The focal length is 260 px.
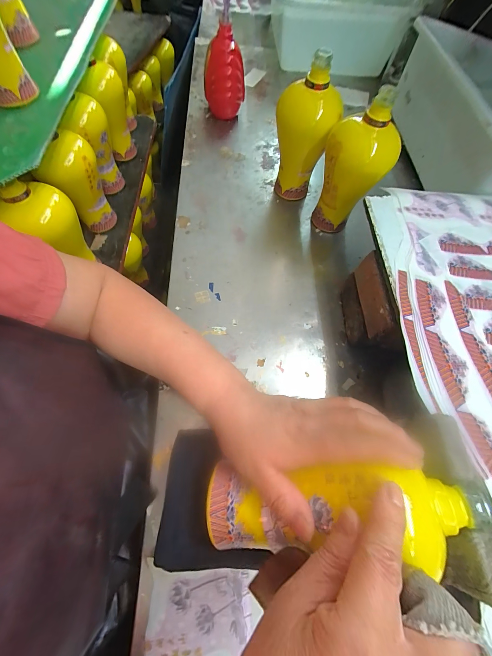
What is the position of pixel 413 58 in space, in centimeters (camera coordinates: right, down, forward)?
(37.0, -59.6, 56.6)

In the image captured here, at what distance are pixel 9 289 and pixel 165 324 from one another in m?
0.133

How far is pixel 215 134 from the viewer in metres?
0.599

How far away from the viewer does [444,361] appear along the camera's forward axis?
0.264 m

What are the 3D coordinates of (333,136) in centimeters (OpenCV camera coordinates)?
(12.7, -27.8, 37.3)

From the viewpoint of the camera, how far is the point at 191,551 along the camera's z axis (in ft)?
0.807

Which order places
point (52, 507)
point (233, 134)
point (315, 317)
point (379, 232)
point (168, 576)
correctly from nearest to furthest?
point (52, 507)
point (168, 576)
point (379, 232)
point (315, 317)
point (233, 134)

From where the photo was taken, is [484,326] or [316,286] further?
[316,286]

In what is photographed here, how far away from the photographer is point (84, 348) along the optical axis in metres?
0.265

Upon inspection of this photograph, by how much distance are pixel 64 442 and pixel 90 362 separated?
0.086 meters

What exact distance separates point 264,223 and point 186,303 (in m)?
0.229

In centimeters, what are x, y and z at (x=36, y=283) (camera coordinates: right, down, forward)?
(-17.4, -3.7, 21.3)

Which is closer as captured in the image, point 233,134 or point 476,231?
point 476,231

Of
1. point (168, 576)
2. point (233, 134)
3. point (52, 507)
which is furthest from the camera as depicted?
point (233, 134)

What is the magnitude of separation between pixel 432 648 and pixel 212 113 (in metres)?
0.831

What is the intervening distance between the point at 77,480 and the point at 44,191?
40.2 cm

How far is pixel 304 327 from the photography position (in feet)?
1.355

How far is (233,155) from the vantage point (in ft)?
1.893

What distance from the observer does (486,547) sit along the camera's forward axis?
0.569ft

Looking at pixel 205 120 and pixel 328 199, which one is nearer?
pixel 328 199

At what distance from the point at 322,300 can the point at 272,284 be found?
0.296 ft

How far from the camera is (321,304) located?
0.433m

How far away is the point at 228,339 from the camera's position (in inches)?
15.56
